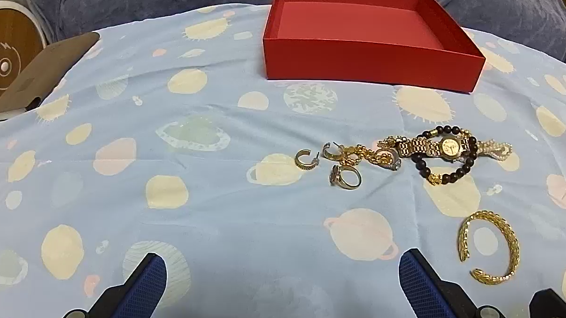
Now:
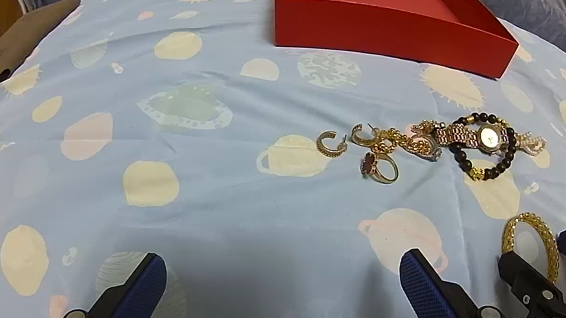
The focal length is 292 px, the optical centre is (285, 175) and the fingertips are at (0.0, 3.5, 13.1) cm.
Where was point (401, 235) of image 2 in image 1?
[358, 229]
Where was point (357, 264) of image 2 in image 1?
[320, 251]
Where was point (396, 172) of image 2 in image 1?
[359, 180]
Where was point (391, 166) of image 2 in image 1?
[355, 175]
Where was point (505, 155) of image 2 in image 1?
[465, 161]
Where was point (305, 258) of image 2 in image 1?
[279, 246]
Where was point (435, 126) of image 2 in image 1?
[397, 140]
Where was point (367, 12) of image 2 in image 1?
[345, 46]
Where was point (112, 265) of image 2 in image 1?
[136, 250]
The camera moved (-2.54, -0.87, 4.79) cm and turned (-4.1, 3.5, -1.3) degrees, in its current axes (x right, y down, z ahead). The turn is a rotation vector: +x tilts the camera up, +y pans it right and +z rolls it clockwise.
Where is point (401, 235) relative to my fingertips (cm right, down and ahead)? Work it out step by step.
In image 1: (358, 229)
Lens distortion: too large to triangulate
Depth by eye ≈ 14.7 cm
Right of the camera ≈ 6.3 cm
Down from the camera ≈ 3.3 cm
From the fingertips = (right, down, depth) - fingertips = (6.3, 3.3, 14.7) - (0.0, 3.5, 13.1) = (6.3, -0.2, 1.6) cm
Between the fingers? no
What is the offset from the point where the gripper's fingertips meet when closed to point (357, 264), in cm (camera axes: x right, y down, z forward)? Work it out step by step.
In image 1: (320, 251)
Lens distortion: small
Without the rotation = (320, 251) rotated by (4.1, -3.5, 1.3) degrees = (300, 229)
Disparity in x = 300 - 357 = -57 px
Pixels from centre = 300 - 285 = 15 px
Depth = (focal length * move right - pixels from centre * move ahead) / disparity = (292 * (-2.54) - 15 * 4.79) / (-57) = (-741.68 - 71.85) / (-57) = -813.53 / (-57) = 14.3 cm
Right of the camera ≈ 3.8 cm
Down from the camera ≈ 4.6 cm
From the fingertips = (right, down, depth) - fingertips = (3.8, 4.6, 14.3) - (0.0, 3.5, 13.1) = (3.8, 1.1, 1.2) cm
Between the fingers? maybe
